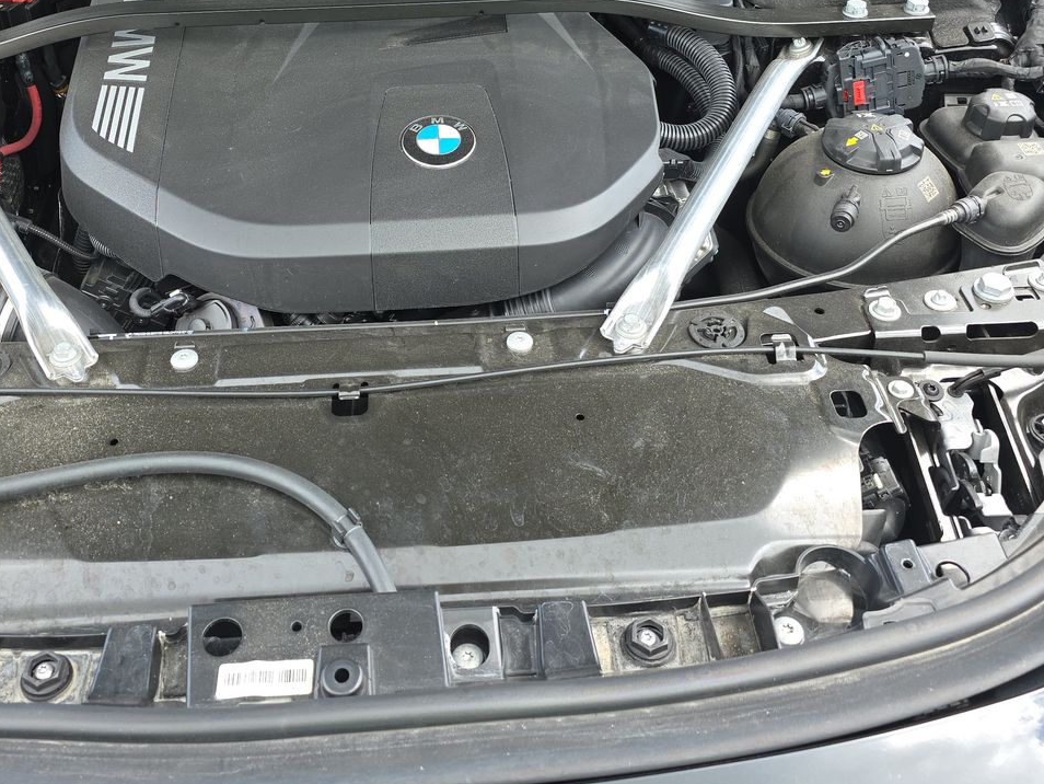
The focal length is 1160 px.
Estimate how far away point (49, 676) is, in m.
0.782
